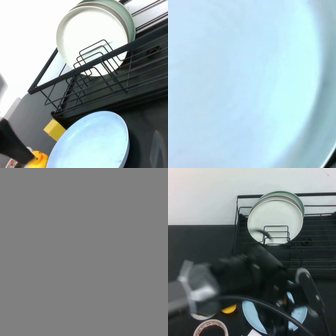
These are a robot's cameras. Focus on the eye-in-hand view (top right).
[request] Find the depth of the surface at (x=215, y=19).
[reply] Its depth is about 9.1 in.
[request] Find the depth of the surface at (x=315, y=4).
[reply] Its depth is about 8.6 in.
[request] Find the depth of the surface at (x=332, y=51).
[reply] Its depth is about 8.7 in.
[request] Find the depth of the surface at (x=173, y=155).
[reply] Its depth is about 9.6 in.
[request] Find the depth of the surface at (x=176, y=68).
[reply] Its depth is about 9.4 in.
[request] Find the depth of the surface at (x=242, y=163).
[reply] Its depth is about 9.4 in.
